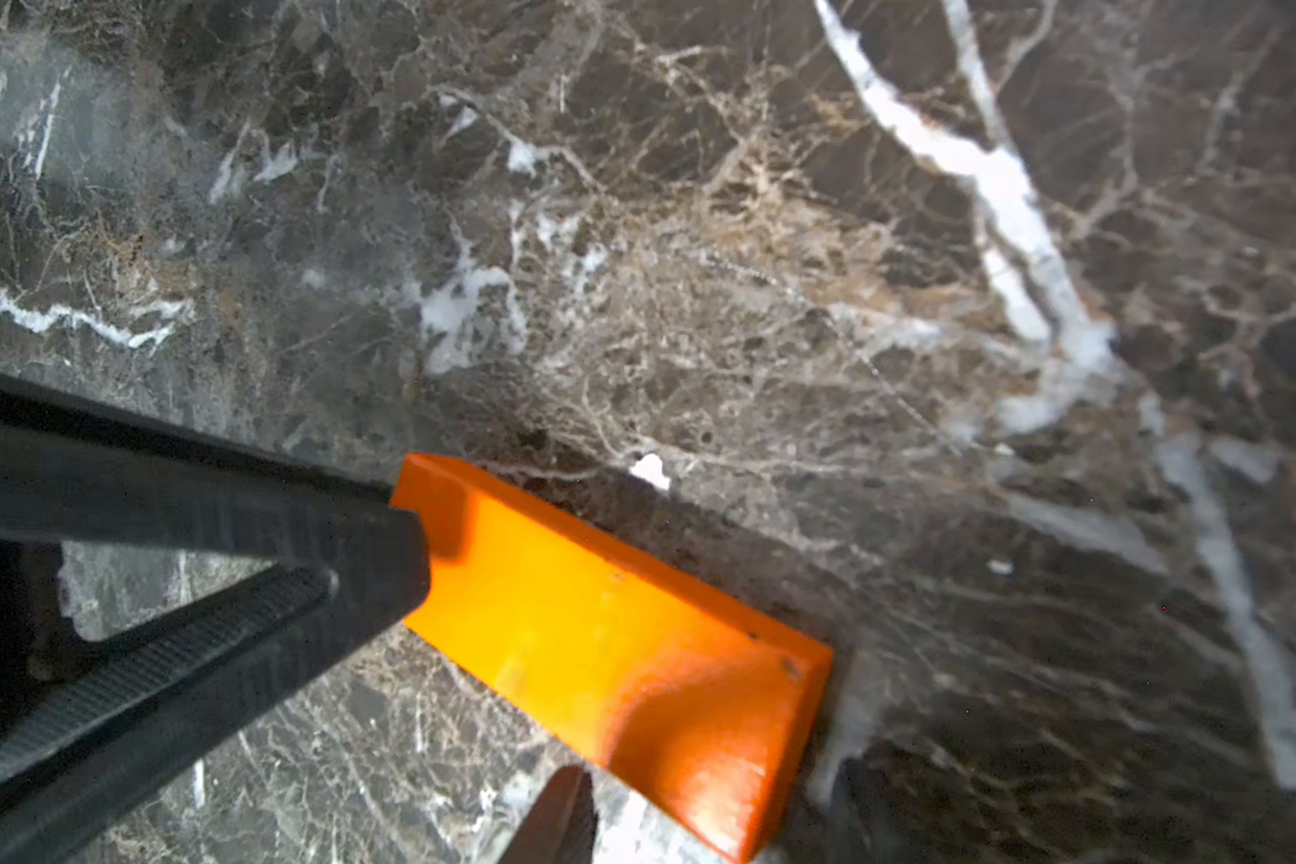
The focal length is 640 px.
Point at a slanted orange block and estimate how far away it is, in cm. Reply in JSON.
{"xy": [662, 679], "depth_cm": 9.7}
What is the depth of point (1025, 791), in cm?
8.7
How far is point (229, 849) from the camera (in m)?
0.16
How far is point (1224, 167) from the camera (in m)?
0.09
